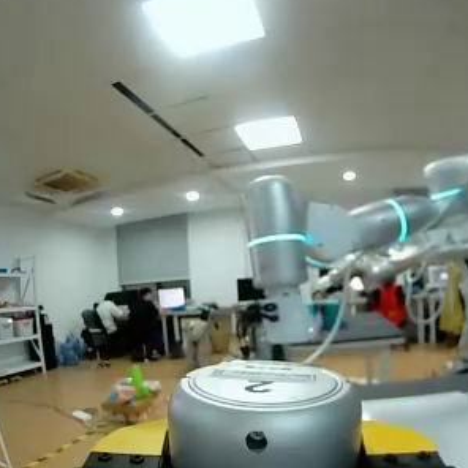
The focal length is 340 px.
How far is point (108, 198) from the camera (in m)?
4.319
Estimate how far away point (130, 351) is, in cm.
501.0
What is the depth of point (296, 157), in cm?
394.0
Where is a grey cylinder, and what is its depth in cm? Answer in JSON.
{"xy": [274, 211], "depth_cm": 54.7}
